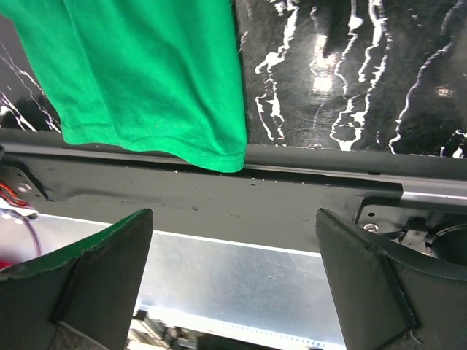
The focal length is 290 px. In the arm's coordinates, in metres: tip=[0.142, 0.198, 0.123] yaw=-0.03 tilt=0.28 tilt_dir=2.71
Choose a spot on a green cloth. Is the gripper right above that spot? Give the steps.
Green cloth: at (136, 74)
Where the gripper would land: (270, 105)
Offset right in the image ≈ -0.100 m
Offset up in the image ≈ 0.026 m
Image right, in the arm's axes = (cos(yaw), sin(yaw)) = (cos(-0.03), sin(-0.03)) = (1.000, -0.030)
Image up, in the arm's axes = (-sin(yaw), cos(yaw)) = (0.030, 1.000)
Move = offset right * image right + offset up * image up = -0.100 * (1.000, -0.030) + 0.026 * (0.030, 1.000) = (-0.099, 0.029) m
New position = tip + move = (0.142, 0.198) + (-0.099, 0.029) = (0.043, 0.227) m
Length of the move = sqrt((-0.099)^2 + 0.029^2) = 0.103 m
Lined up (within 0.02 m)? 0.103 >= 0.02, so no
